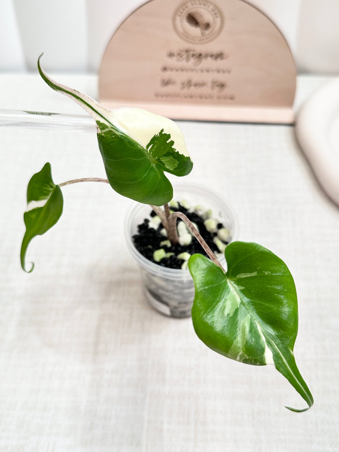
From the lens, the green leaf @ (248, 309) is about twenty-seven centimetres away.
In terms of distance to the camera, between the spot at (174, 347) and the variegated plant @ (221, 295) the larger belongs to the spot at (174, 347).
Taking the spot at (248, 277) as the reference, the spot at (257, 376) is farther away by eight centimetres.
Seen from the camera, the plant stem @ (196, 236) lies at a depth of twenty-nine centimetres.
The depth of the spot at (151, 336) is thirty-eight centimetres.
